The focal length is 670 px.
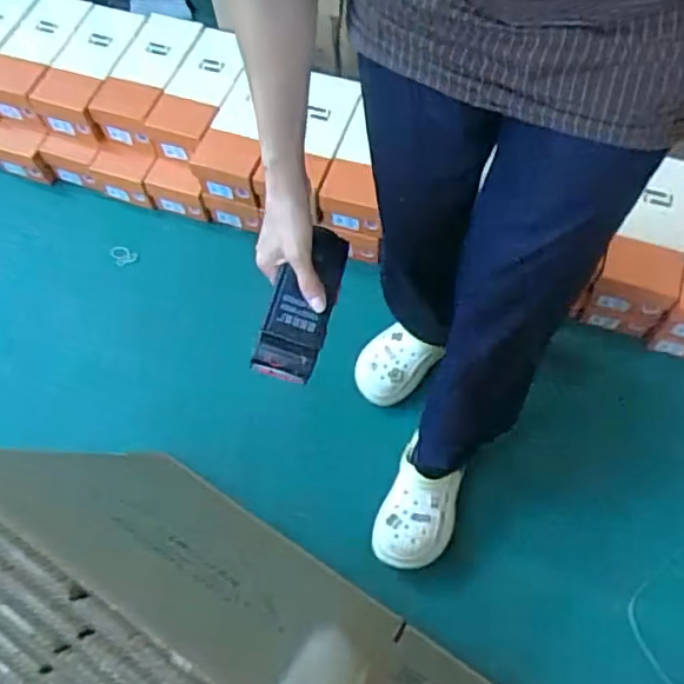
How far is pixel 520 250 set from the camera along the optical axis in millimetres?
729

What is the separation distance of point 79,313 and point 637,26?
1407mm

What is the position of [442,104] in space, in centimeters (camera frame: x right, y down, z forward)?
(9.9, -23.5, 65.4)

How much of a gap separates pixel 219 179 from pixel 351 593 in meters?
0.77

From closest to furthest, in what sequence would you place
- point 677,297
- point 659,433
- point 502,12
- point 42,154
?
point 502,12, point 677,297, point 659,433, point 42,154

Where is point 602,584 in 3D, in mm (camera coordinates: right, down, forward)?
(436, 406, 1116)

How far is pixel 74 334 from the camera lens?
158.0 cm

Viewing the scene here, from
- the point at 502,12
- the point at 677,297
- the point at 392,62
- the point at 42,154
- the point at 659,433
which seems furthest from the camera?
the point at 42,154

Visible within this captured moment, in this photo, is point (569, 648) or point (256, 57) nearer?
point (256, 57)

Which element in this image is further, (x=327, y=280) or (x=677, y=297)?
(x=677, y=297)

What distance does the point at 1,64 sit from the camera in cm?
129.3

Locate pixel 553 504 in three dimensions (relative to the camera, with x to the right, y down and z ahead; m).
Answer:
(0.380, 0.291, 1.193)

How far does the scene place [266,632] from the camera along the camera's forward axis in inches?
40.64

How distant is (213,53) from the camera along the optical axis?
4.335 ft

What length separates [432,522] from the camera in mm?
1044

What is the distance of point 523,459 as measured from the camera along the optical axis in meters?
1.23

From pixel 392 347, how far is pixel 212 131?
53.3cm

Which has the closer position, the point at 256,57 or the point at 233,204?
the point at 256,57

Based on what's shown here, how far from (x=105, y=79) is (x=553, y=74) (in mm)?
1024

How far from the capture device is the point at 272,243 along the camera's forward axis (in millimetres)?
624

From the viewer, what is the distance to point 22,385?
1453 millimetres

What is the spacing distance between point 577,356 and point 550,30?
838 millimetres

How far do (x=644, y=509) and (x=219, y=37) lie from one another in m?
1.20
